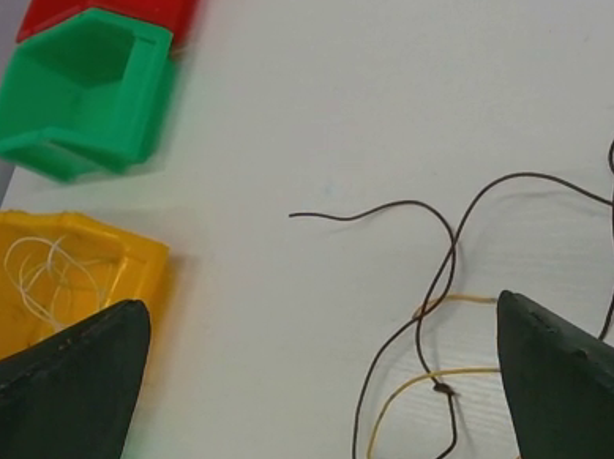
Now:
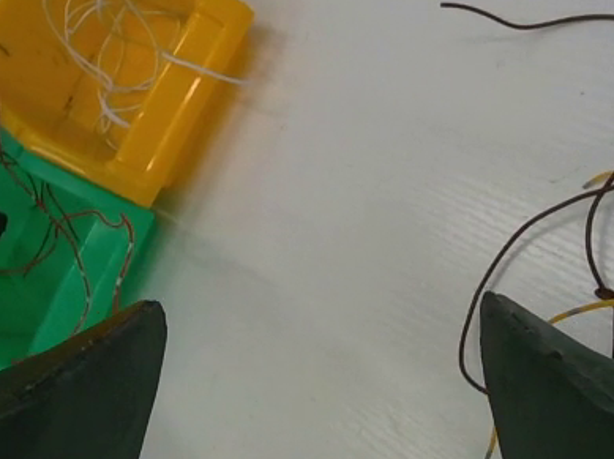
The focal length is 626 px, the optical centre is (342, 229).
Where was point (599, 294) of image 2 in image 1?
[436, 388]
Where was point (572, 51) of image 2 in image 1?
[385, 229]
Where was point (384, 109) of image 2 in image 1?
[274, 297]
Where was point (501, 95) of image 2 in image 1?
[349, 268]
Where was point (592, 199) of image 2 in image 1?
[416, 324]
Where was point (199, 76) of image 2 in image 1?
hidden
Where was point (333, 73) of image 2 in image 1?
[235, 278]
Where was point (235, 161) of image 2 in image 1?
[173, 363]
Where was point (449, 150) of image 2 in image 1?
[323, 315]
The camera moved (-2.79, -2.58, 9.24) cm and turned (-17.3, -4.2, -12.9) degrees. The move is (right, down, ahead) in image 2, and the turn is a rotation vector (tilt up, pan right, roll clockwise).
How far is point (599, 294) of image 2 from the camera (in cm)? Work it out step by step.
In image 1: (436, 388)
Lens distortion: small
Corrected for the turn = (436, 388) rotated by (17.3, 4.2, 12.9) degrees = (463, 219)
Shift in x = 463 - 599 = -136 px
Pixels from centre = 463 - 342 = 121 px
Depth = (focal length * move right - pixels from centre * move ahead) / shift = (626 * (-2.79) - 121 * 9.24) / (-136) = (-1746.54 - 1118.04) / (-136) = -2864.58 / (-136) = 21.1 cm
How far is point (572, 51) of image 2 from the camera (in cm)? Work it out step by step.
In image 1: (385, 229)
Lens distortion: small
Corrected for the turn = (385, 229) rotated by (17.3, 4.2, 12.9) degrees = (455, 51)
Shift in x = 455 - 572 = -117 px
Pixels from centre = 455 - 342 = 113 px
Depth = (focal length * move right - pixels from centre * move ahead) / shift = (626 * (-2.79) - 113 * 9.24) / (-117) = (-1746.54 - 1044.12) / (-117) = -2790.66 / (-117) = 23.9 cm
